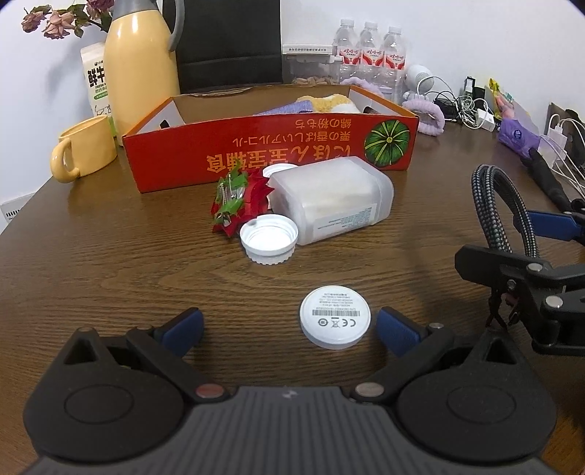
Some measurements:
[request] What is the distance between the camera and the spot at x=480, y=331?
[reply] That's 0.142 m.
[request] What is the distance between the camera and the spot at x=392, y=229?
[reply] That's 0.222 m.
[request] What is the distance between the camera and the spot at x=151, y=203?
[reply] That's 0.258 m.
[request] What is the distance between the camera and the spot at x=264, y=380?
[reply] That's 0.128 m.
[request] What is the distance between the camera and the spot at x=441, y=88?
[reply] That's 0.604 m.
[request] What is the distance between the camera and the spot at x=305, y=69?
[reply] That's 0.481 m.
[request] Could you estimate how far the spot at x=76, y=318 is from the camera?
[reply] The spot at x=76, y=318 sits about 0.149 m away.
